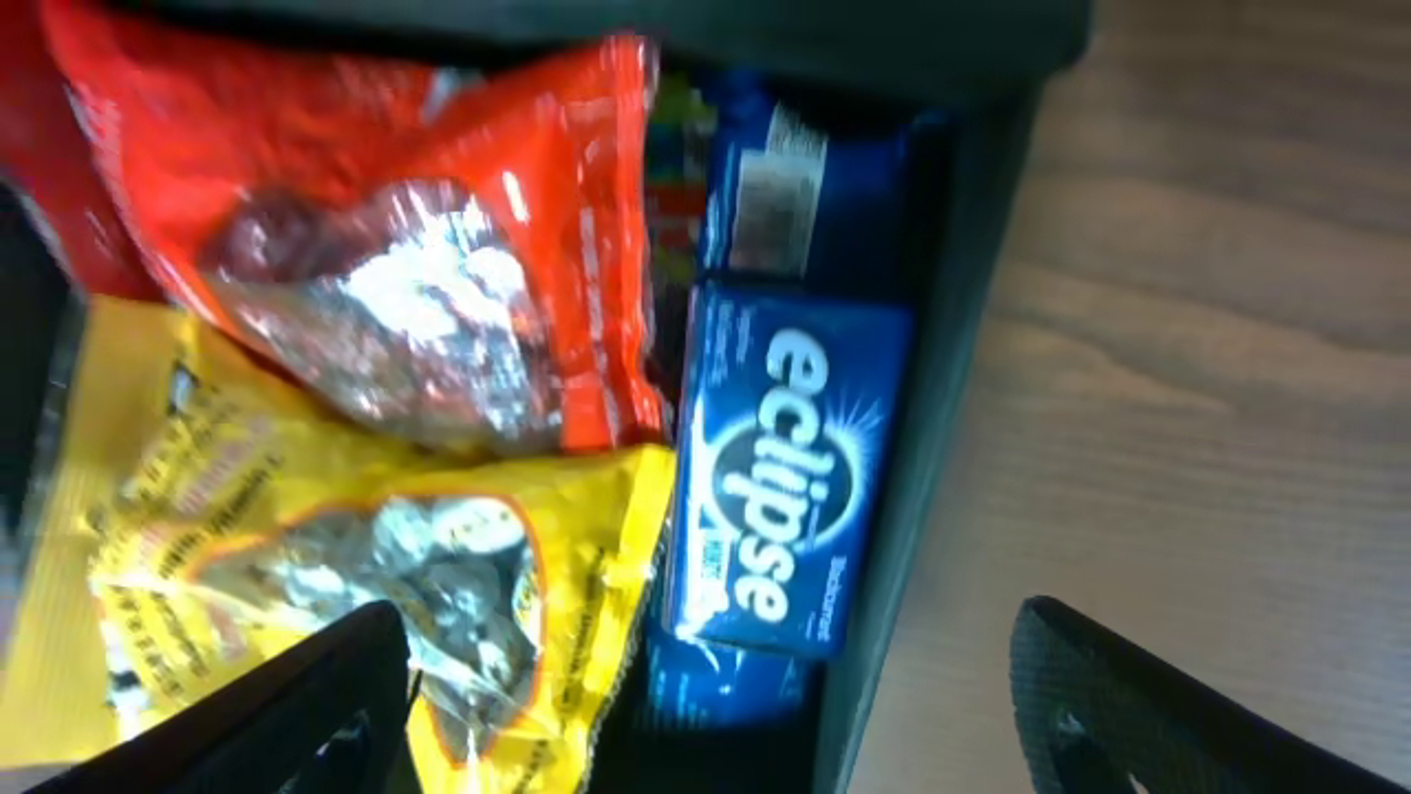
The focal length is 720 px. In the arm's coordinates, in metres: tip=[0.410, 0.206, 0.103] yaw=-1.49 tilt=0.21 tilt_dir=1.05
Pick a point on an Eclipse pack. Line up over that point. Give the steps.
Eclipse pack: at (785, 477)
Where the gripper would land: (741, 501)
Error right in the picture ≈ 0.009 m
Error up in the picture ≈ 0.006 m
Picture right, in the arm's axes = (cos(yaw), sin(yaw)) = (cos(-1.49), sin(-1.49)) = (0.081, -0.997)
Picture up, in the arm's axes = (-sin(yaw), cos(yaw)) = (0.997, 0.081)
Move = error right · picture right + error up · picture up = 0.009 · (0.081, -0.997) + 0.006 · (0.997, 0.081) = (0.007, -0.008) m
Target = tip + move = (0.410, 0.206) + (0.007, -0.008) = (0.417, 0.198) m
Length of the move = √(0.007² + (-0.008)²) = 0.011 m
Lined up already (within 0.02 m)? 0.011 < 0.02, so yes
